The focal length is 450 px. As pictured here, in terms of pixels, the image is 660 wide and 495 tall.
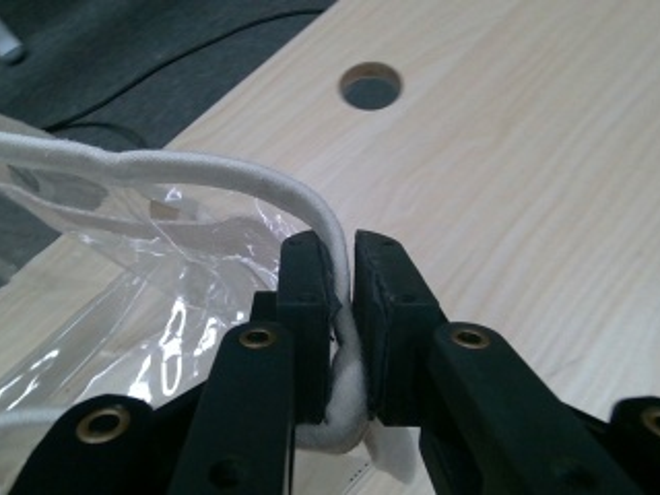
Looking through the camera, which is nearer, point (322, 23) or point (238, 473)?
point (238, 473)

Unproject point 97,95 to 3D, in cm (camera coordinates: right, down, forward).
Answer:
(-66.5, -43.4, 123.4)

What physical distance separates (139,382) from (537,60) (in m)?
0.371

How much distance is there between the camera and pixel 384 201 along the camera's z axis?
314 millimetres

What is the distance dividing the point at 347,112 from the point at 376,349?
289 mm

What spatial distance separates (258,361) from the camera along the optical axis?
66mm

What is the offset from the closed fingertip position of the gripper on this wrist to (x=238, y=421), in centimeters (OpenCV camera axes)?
(-1.3, 1.4, -5.9)

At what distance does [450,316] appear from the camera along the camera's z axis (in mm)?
279

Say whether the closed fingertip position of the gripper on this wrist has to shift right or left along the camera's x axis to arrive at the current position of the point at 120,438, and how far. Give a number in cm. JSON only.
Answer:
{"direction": "left", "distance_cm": 2.8}

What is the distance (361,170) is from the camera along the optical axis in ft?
1.068

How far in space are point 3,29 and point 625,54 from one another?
5.446ft

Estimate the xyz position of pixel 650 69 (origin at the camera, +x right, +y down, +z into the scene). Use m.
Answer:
(0.238, -0.133, 0.347)

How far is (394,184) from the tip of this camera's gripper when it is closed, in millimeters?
216

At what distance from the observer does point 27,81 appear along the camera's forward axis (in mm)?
1271

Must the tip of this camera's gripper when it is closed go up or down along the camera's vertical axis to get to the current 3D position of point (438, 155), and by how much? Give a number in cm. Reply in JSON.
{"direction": "up", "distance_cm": 7.3}

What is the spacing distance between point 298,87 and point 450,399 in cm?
33.4

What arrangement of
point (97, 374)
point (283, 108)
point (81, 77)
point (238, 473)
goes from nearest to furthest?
point (238, 473) < point (97, 374) < point (283, 108) < point (81, 77)

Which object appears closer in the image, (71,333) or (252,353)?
(252,353)

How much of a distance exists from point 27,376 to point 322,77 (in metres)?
0.304

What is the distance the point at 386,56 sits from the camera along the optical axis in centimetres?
36.8

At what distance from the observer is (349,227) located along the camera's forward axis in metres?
0.308

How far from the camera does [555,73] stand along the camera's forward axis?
35.1 centimetres

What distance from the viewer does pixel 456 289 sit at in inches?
11.28

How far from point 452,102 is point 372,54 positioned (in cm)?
7.9

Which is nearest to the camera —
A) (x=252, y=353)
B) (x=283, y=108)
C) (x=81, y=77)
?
(x=252, y=353)

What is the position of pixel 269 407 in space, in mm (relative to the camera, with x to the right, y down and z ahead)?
(-8, 21, 57)

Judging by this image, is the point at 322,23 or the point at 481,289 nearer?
the point at 481,289
